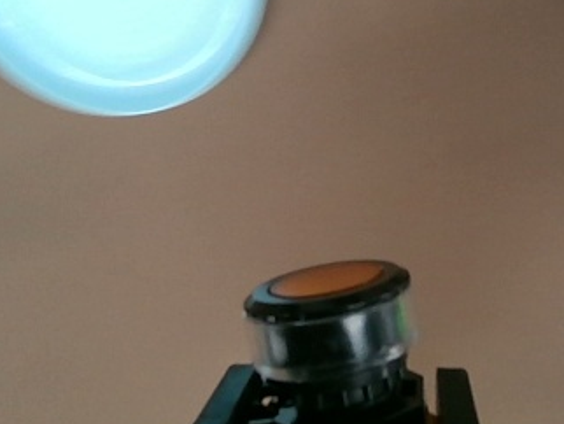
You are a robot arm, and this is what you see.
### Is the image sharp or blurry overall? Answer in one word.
Blurry

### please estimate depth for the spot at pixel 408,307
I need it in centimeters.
14.2 cm

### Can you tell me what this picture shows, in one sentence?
A black gripper is at a small round item with a dark-rimmed orange top, above a plain brown surface with part of a light blue round dish in the corner.

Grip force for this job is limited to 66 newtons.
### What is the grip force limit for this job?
The grip force limit is 66 newtons.

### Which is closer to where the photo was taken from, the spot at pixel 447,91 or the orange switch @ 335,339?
the orange switch @ 335,339

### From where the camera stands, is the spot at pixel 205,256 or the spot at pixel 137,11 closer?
the spot at pixel 137,11

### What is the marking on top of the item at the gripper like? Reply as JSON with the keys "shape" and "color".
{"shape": "round", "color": "orange"}

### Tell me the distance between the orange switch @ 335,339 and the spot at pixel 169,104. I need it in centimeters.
35.0 cm

